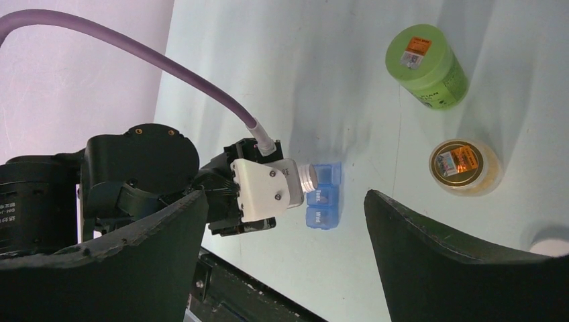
Query: Tell me the along-axis distance from the gripper's tips to the green bottle. Reply in plain English.
Result: Along the gripper's pointing direction, the green bottle lies ahead of the fingertips by 13.1 cm.
Query: Left or right: where is the green bottle relative to the jaws? Reply in plain English.
Result: From the hand's current position, the green bottle is to the right.
